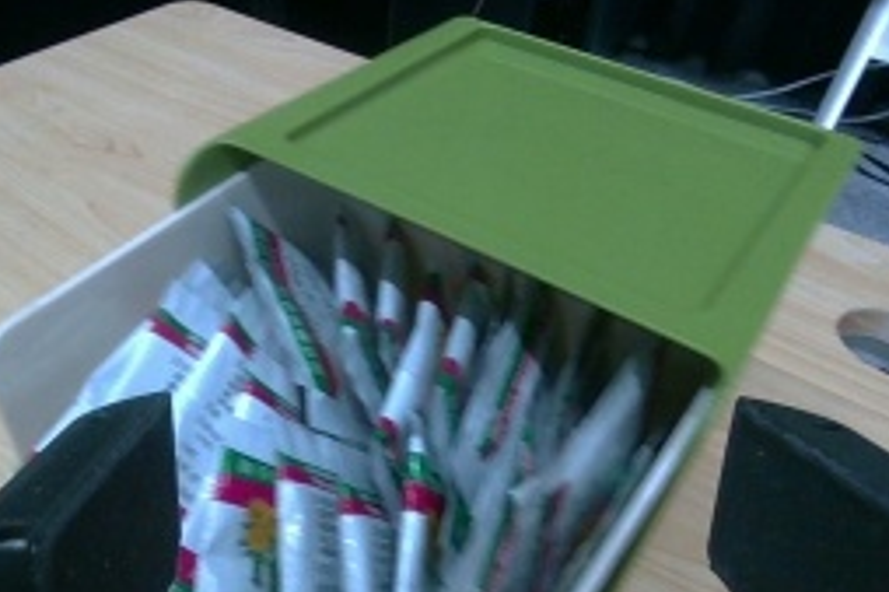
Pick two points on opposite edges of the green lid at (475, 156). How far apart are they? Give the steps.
Real size ≈ 13.9 cm
Edges: (296, 98), (792, 259)
Size in pixels = √((792 − 296)² + (259 − 98)²) = 521 px
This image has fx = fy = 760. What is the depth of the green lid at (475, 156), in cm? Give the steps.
Distance = focal length × real size ÷ size in pixels = 760 × 13.9 ÷ 521 = 20.3 cm
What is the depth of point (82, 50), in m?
0.551
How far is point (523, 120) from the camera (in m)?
0.226
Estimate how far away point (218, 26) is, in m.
0.592
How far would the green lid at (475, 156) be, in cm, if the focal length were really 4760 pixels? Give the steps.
Distance = focal length × real size ÷ size in pixels = 4760 × 13.9 ÷ 521 = 127.0 cm
